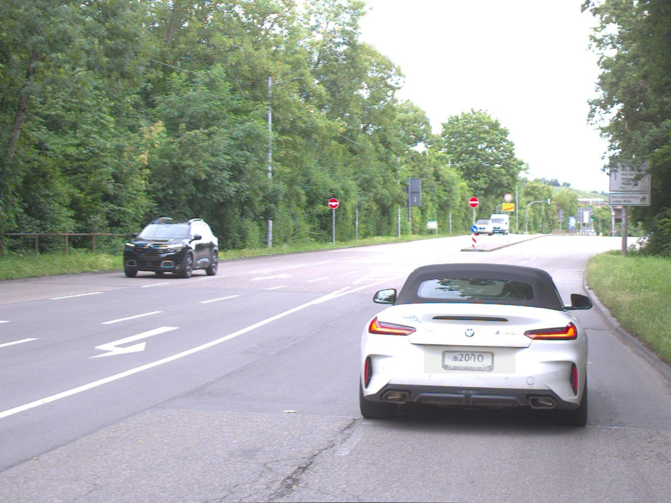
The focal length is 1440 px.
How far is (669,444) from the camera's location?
11.0m

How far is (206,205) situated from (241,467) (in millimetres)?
48592

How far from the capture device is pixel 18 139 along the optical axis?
4104cm

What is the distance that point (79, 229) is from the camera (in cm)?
4540

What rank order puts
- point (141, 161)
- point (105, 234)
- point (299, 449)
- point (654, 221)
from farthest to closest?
point (654, 221), point (141, 161), point (105, 234), point (299, 449)

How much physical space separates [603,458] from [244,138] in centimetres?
4887

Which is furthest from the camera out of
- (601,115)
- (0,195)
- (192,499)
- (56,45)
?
(601,115)

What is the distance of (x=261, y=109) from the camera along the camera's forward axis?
210 ft

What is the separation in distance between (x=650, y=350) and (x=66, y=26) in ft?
67.1

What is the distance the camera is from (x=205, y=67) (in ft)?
204

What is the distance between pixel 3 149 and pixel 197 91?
1722cm

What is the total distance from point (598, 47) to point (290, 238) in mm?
17571

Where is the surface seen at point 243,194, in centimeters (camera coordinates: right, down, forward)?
(-365, -223, 5671)

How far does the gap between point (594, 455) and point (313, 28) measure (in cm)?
6594

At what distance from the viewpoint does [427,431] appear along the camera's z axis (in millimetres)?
11340

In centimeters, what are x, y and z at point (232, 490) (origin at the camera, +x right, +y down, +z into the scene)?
(-62, 142, 861)

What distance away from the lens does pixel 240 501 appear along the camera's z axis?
8.26 meters

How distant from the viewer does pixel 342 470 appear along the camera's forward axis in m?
9.51

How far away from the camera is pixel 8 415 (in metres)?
11.8

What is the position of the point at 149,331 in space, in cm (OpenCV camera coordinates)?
(-277, 119, 2148)

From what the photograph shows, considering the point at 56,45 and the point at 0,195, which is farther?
the point at 0,195

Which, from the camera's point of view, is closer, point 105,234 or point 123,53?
point 123,53

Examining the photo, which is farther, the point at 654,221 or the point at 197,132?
the point at 654,221
